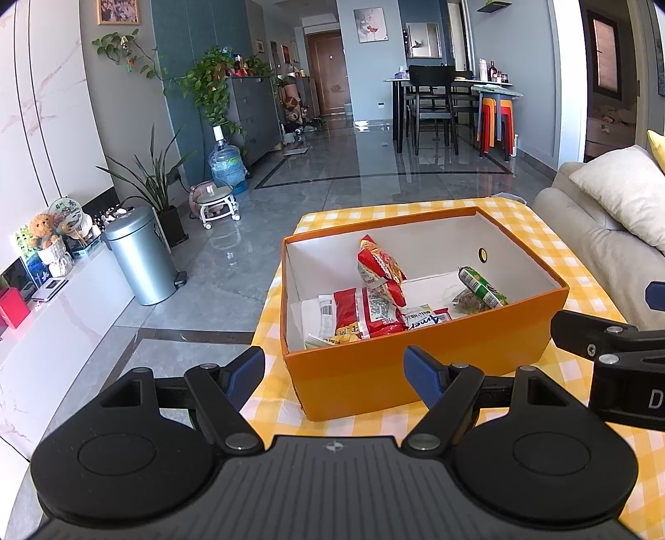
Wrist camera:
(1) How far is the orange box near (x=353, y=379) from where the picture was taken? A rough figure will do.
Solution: Roughly 27 centimeters.
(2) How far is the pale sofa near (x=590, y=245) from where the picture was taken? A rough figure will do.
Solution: Roughly 57 centimeters.
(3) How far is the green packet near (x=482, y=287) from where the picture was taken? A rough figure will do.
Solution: Roughly 35 centimeters.
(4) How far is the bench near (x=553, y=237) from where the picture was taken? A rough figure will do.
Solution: Roughly 53 centimeters.
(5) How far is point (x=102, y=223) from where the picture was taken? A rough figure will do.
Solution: Roughly 125 centimeters.
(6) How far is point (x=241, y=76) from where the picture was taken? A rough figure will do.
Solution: Roughly 231 centimeters.
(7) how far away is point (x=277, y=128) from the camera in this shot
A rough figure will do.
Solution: Roughly 335 centimeters.
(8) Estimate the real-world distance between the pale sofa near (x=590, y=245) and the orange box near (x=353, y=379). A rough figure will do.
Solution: Roughly 71 centimeters.
